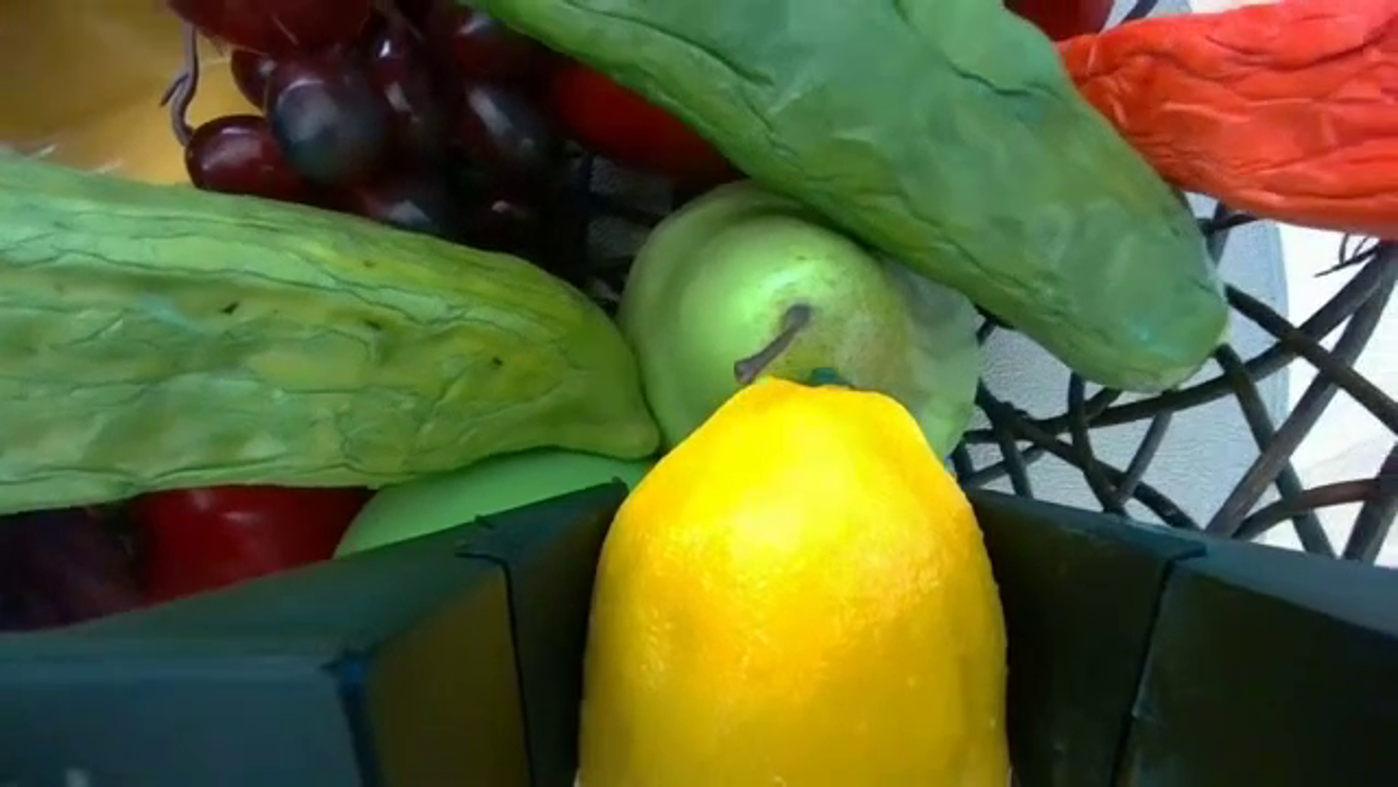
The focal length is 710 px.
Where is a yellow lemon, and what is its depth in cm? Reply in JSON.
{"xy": [798, 630], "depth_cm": 6.8}
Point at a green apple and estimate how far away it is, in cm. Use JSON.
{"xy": [759, 294], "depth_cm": 9.9}
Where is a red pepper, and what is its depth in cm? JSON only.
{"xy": [230, 534], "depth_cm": 11.2}
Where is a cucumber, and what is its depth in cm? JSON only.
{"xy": [254, 339], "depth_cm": 7.9}
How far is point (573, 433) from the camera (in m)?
0.109
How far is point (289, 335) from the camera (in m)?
0.080
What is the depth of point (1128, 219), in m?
0.099
